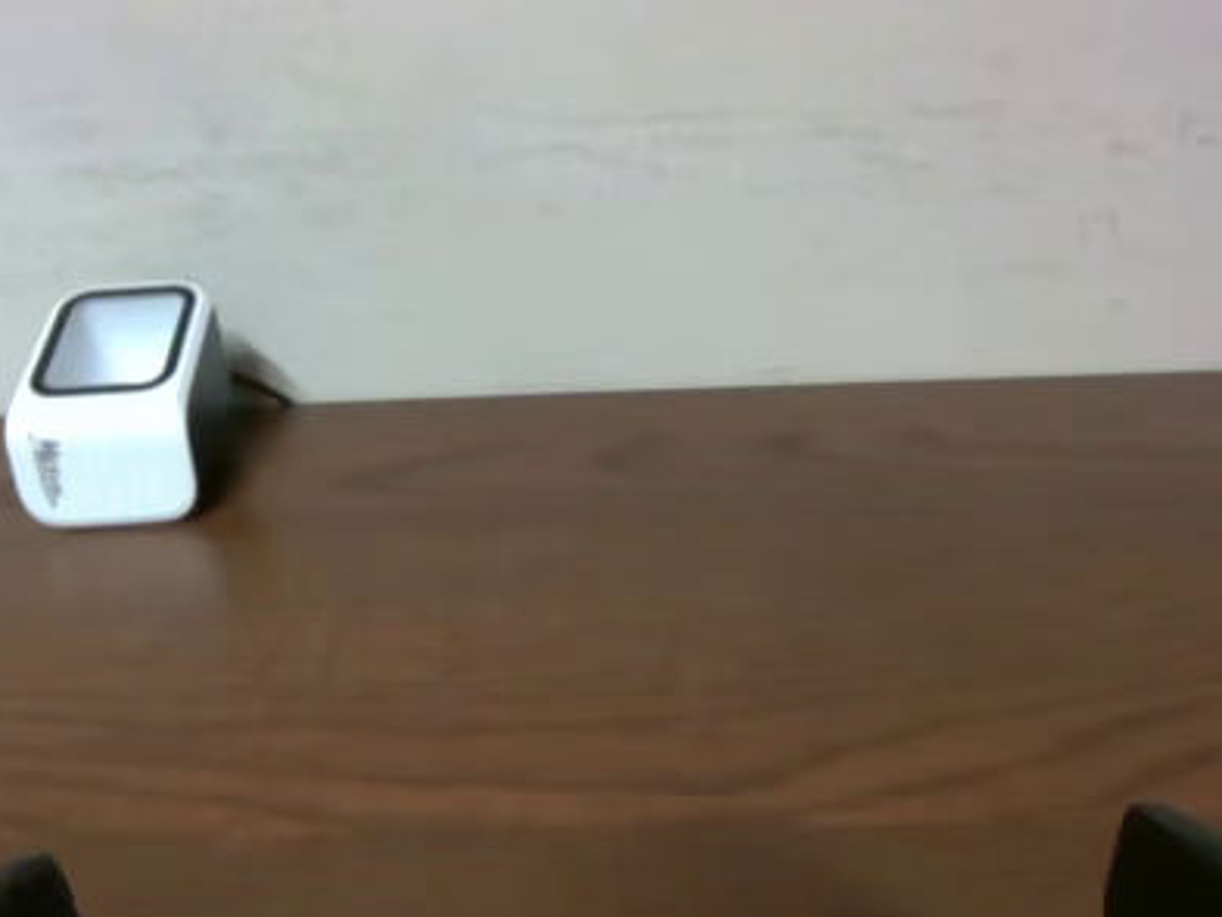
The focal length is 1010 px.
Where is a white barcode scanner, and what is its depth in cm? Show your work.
Pixel: (116, 433)
Opposite edges: (10, 405), (228, 405)
Span in the image = 228 - 10 = 218 px
True span ~ 10.3 cm
Depth = focal length * true span / span in the image = 1010 * 10.3 / 218 = 47.7 cm
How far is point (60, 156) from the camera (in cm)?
54.5
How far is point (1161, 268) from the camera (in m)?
0.561
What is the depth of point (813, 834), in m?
0.307
